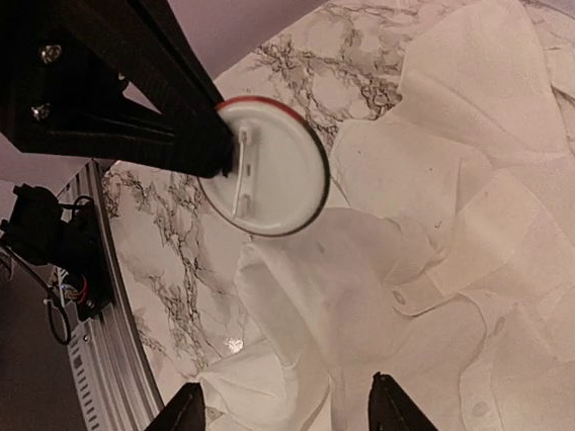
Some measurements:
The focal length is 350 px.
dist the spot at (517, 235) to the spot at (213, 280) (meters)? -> 0.286 m
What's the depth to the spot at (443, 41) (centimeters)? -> 36.1 cm
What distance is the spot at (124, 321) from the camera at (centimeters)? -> 37.5 cm
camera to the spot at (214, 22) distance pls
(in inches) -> 20.4 in
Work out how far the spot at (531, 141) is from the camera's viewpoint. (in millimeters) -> 279 mm
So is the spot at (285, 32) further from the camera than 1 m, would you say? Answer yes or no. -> no
